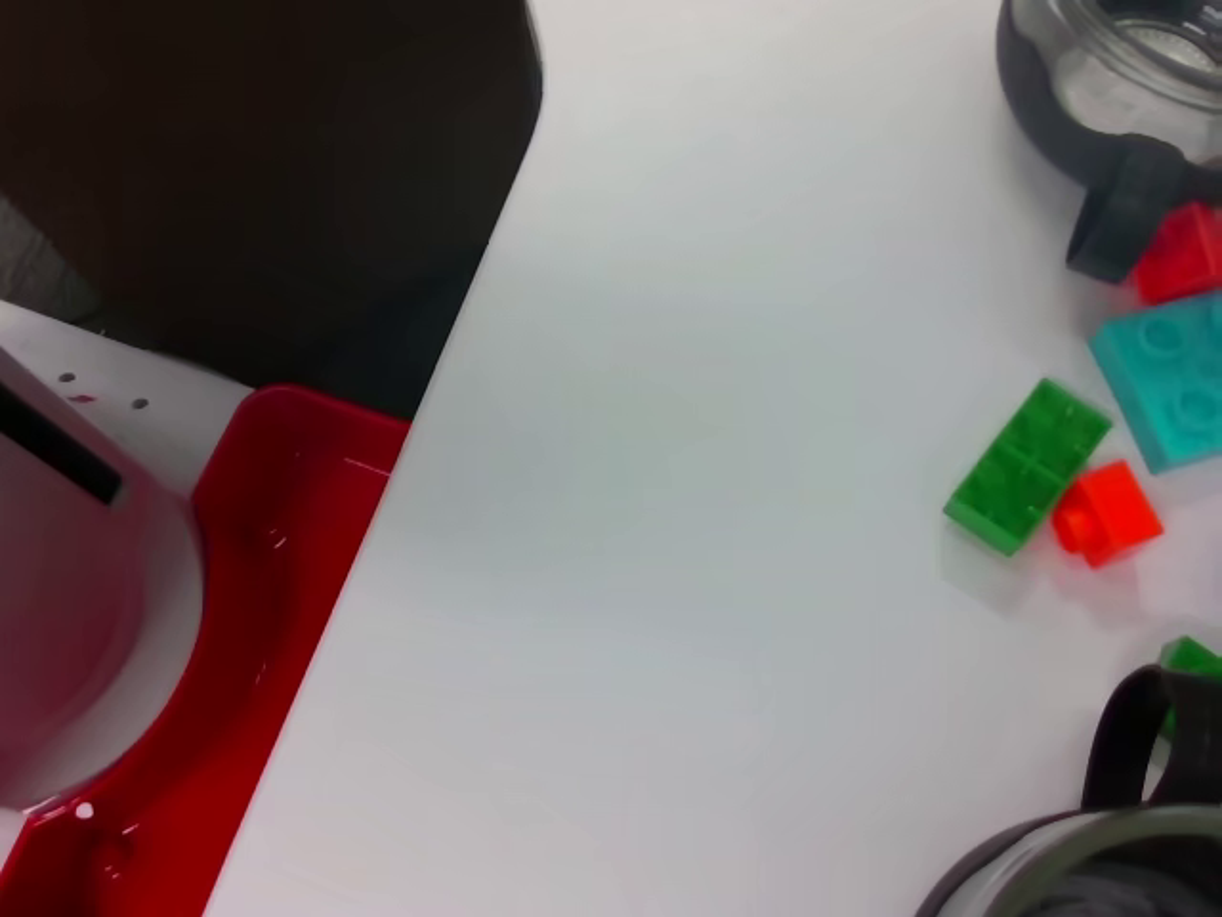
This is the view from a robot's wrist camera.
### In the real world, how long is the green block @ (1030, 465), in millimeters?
It's about 34 mm long.

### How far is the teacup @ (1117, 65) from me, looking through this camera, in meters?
Maybe 0.214 m.

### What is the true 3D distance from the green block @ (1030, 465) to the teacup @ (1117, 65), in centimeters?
Roughly 7.5 cm in a straight line.

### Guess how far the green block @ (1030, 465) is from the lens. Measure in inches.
Around 8.9 in.

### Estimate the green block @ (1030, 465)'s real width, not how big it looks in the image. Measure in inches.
I'd put it at 0.6 in.

